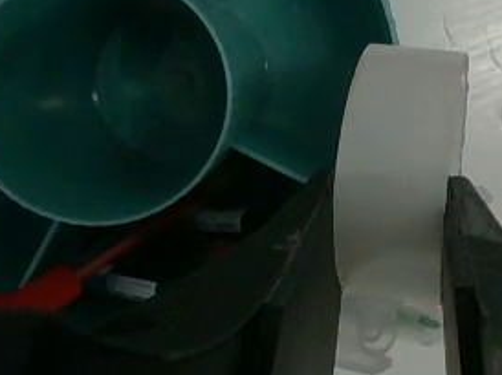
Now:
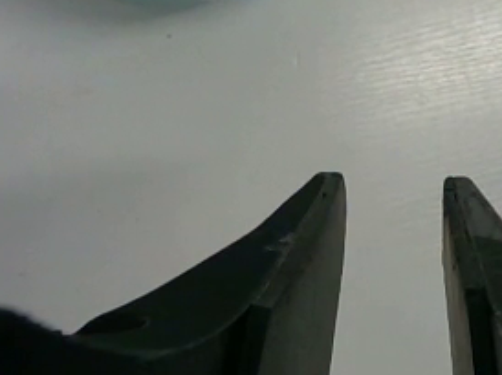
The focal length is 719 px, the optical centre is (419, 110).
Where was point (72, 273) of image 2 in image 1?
out of view
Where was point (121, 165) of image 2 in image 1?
out of view
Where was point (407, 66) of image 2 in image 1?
out of view
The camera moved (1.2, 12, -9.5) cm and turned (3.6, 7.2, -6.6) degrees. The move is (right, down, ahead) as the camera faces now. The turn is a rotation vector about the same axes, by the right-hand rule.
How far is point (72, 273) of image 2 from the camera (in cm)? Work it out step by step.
In image 1: out of view, so can't triangulate
Estimated depth ≈ 36.1 cm
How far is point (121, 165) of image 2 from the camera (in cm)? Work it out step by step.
In image 1: out of view, so can't triangulate
Estimated depth ≈ 36.5 cm
